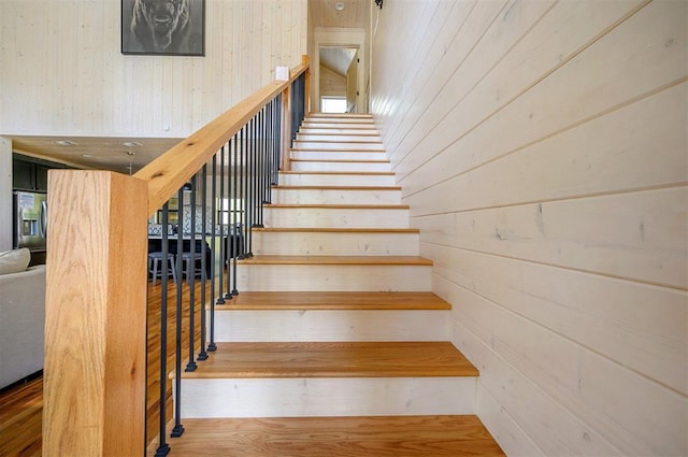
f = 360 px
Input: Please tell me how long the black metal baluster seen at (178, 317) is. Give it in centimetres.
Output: It measures roughly 88 cm.
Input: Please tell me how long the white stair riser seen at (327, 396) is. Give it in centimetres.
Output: It measures roughly 113 cm.
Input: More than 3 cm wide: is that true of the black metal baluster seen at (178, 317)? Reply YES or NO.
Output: NO
